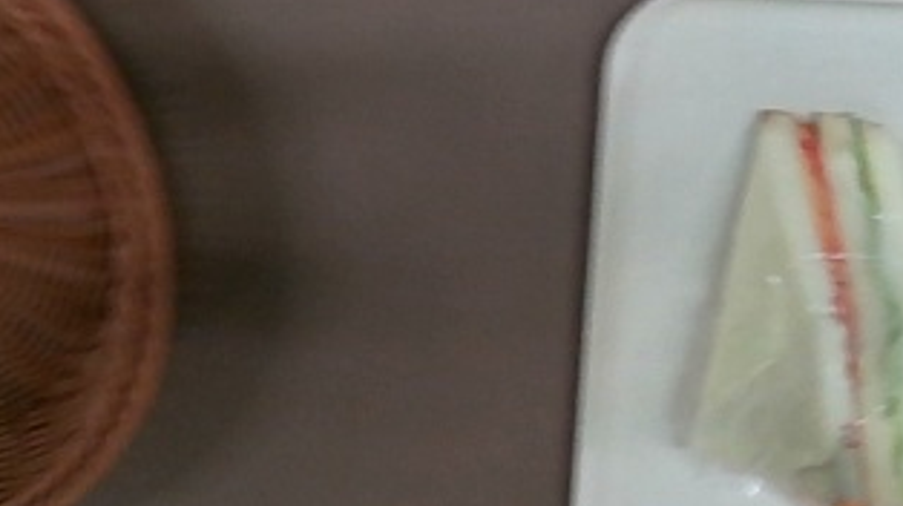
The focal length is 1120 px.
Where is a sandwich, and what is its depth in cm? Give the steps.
Position in the image: (806, 406)
Edges: (815, 116), (815, 504)
Size in pixels = 504 − 116 = 388 px
Real size ≈ 14.4 cm
Depth = focal length × real size ÷ size in pixels = 1120 × 14.4 ÷ 388 = 41.6 cm
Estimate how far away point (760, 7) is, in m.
0.416
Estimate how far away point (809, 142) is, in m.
0.424
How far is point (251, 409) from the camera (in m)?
0.493
